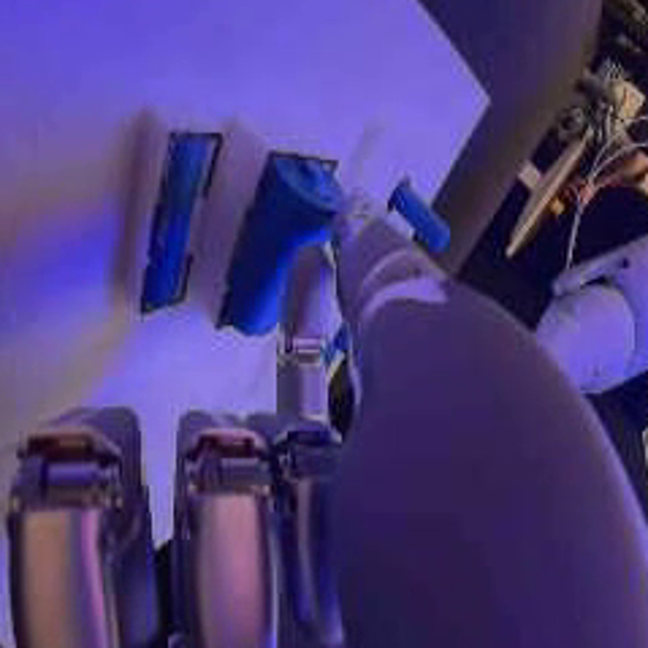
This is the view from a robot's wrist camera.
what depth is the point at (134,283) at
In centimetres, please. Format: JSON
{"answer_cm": 12.9}
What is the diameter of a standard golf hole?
A standard golf hole is 4.25 inches, or about 108 mm, in diameter.
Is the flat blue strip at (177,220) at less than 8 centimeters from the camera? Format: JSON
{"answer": false}
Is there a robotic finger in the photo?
Yes, there are several.
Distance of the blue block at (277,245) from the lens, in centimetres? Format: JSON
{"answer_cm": 13.1}
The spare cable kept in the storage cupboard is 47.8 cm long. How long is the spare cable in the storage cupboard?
The spare cable is 47.8 cm long.
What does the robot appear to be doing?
It seems to be gripping or handling a blue piece near slots in a pale surface.
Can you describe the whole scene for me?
A robotic hand with metallic, jointed fingers is reaching toward a pale surface lit in purple and blue. Several blue pieces are on or near that surface, and one of them is by the fingertips. Off to the right is a darker, cluttered area with cables and other items.
